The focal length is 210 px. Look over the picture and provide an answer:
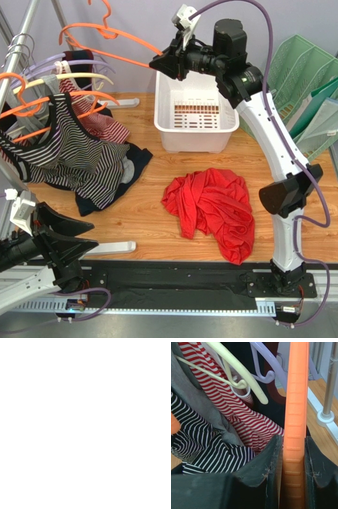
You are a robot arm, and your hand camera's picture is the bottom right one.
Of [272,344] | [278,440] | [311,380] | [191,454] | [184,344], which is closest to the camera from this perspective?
[278,440]

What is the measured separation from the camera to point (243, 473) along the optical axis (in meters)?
0.085

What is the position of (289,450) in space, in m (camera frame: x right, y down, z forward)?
(0.018, 0.013, 0.105)

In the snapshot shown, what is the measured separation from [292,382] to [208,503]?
0.091 metres

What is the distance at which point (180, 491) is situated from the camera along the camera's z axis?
0.036 metres

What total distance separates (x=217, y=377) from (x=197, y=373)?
1.55 inches

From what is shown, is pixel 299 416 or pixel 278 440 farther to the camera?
pixel 278 440

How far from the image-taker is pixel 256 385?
0.260m

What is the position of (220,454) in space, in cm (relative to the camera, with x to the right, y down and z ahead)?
(-6.9, 6.1, 46.1)

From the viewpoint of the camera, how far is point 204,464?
0.470 meters

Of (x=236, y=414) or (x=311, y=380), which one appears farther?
(x=311, y=380)

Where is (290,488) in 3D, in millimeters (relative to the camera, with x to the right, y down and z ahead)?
(18, 31, 100)

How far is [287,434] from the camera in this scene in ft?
0.351

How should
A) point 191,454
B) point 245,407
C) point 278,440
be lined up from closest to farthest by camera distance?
point 278,440, point 245,407, point 191,454

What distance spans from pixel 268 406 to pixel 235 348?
15.1 centimetres

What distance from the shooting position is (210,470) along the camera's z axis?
47.3 centimetres

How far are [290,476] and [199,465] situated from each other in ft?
1.311

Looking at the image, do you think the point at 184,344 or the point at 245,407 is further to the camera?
the point at 245,407

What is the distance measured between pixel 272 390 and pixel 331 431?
32.9 centimetres

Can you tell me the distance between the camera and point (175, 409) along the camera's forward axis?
1.148 ft

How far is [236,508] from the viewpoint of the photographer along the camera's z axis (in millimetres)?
44

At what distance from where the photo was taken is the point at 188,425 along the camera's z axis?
381 mm

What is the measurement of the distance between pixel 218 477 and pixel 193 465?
466 mm
